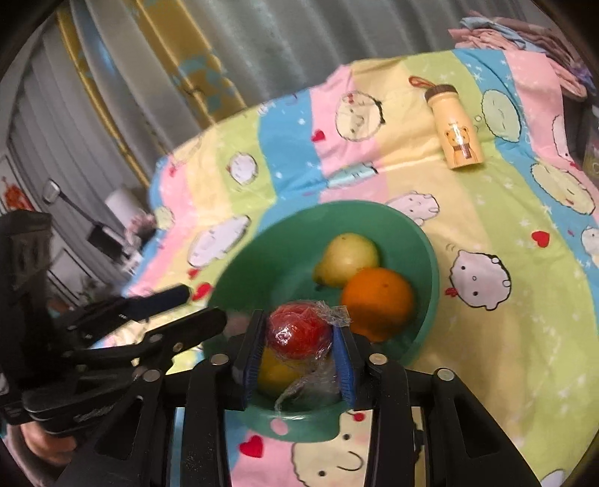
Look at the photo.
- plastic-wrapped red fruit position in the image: (300,330)
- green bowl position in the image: (423,241)
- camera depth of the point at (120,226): 50 in.
